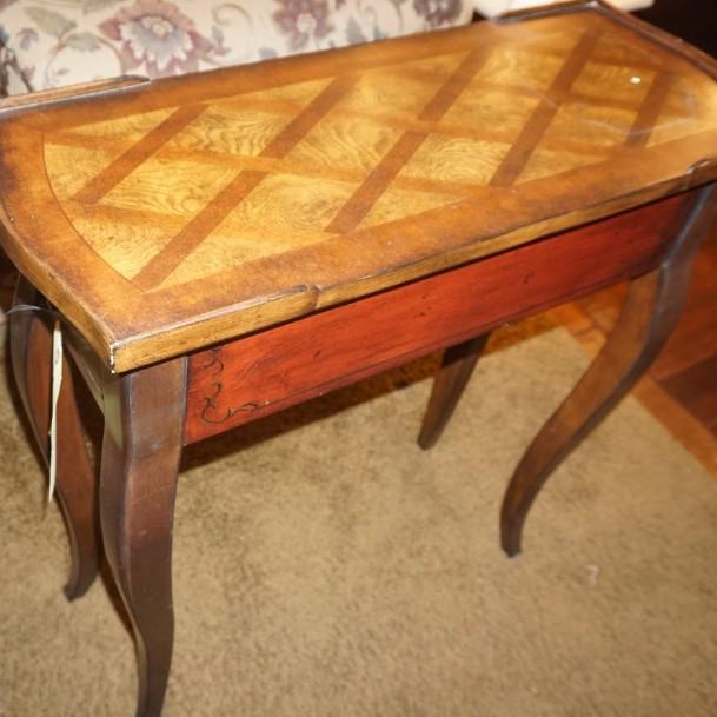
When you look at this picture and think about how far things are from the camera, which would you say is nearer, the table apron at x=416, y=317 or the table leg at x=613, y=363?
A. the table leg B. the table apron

B

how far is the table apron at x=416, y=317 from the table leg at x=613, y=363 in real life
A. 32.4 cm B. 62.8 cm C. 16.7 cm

A

